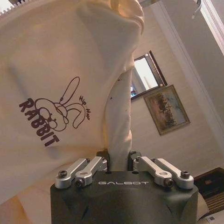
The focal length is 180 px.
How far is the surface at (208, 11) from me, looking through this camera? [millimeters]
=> about 2592 millimeters
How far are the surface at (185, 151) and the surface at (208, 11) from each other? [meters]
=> about 2.375 meters
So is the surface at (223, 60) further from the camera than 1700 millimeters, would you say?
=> yes
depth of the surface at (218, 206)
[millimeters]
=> about 2334 millimeters
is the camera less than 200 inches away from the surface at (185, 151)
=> yes
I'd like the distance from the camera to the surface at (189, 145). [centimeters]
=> about 352.0 centimeters
